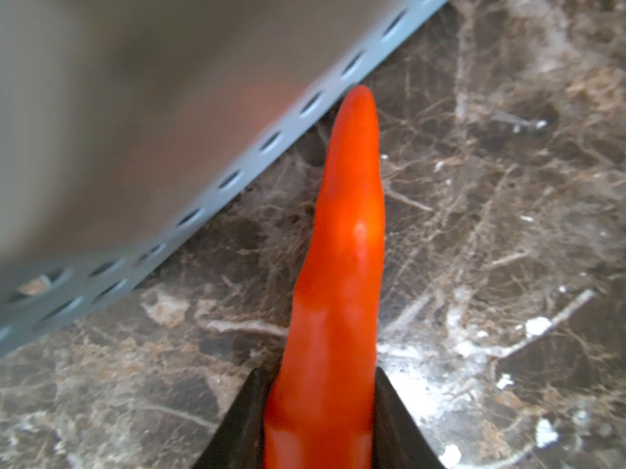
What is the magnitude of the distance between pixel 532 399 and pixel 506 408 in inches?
0.41

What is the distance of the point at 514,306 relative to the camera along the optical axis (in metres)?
0.098

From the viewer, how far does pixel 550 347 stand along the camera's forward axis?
9.9cm

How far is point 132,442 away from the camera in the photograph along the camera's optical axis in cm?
9.8

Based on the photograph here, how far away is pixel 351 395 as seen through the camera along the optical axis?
7.4 centimetres

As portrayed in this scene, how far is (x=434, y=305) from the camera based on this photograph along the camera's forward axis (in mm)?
98

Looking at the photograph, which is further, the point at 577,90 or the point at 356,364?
the point at 577,90

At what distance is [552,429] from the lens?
0.329 ft

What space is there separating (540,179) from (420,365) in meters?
0.078

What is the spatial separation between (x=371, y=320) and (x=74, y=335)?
0.349 ft

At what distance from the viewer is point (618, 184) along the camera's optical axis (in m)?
0.097

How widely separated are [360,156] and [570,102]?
8.4 cm

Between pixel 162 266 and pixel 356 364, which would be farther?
pixel 162 266

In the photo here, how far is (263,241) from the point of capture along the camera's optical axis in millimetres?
96

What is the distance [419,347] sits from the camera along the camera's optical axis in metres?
0.098

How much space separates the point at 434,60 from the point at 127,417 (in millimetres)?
166

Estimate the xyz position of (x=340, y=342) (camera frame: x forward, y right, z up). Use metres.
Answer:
(0.075, 0.008, -0.029)

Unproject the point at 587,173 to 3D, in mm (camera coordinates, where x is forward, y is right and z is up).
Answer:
(97, 101, 21)

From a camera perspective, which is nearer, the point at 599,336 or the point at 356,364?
the point at 356,364

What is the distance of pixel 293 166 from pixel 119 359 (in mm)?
92

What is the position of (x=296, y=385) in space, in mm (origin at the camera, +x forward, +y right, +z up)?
(76, -5, -41)
